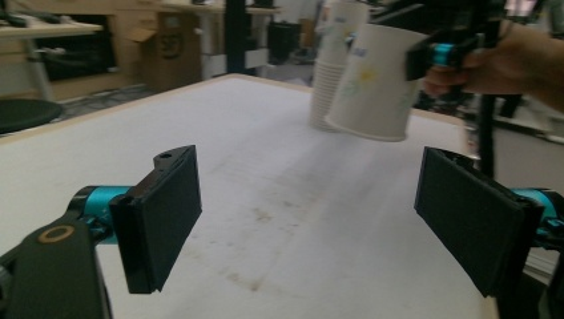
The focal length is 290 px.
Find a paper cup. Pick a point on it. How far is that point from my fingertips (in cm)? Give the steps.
Where the fingertips would meet: at (306, 178), depth ≈ 11.4 cm
Paper cup: at (374, 96), depth ≈ 21.8 cm
Forward = object depth - fingertip depth = 21.8 - 11.4 = 10.4 cm
Right of the fingertips ≈ 6.0 cm
Down from the fingertips ≈ -5.5 cm
Straight-line distance = √(forward² + right² + down²) = √(10.4² + 6.0² + (-5.5)²) = 13.2 cm
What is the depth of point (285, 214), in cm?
26.9
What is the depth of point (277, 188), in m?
0.306
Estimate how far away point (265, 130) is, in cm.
43.8
